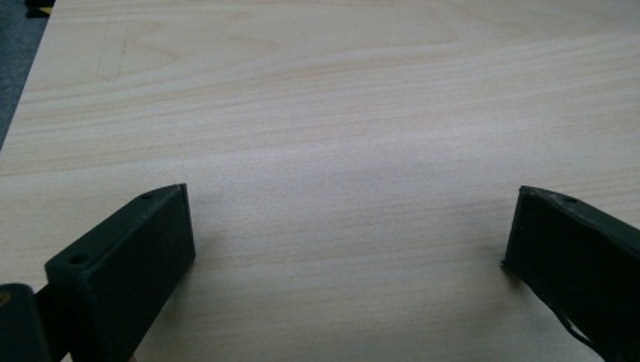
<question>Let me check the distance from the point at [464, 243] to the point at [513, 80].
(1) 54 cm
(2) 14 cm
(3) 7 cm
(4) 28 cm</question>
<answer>3</answer>
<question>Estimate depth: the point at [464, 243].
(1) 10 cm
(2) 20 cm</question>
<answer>1</answer>
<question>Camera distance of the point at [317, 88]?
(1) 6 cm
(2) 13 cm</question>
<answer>2</answer>
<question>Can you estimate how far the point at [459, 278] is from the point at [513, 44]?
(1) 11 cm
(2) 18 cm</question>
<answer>1</answer>
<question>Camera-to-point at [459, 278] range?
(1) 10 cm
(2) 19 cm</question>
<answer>1</answer>
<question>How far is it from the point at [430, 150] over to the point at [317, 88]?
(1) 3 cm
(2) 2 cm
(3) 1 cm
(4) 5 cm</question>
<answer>4</answer>
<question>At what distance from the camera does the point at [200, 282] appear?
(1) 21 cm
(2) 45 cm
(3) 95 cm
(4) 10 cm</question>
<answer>4</answer>
